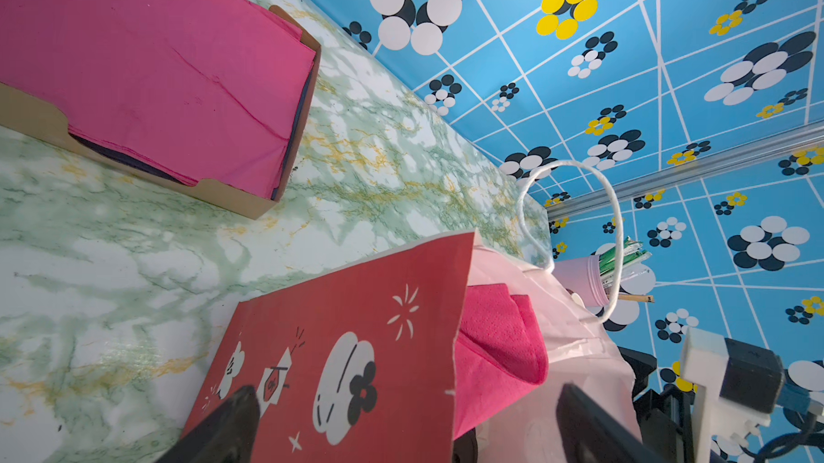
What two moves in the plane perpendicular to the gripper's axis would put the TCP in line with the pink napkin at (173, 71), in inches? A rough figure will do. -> 8 in left / 3 in up
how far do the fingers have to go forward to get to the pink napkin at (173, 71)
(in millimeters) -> 228 mm
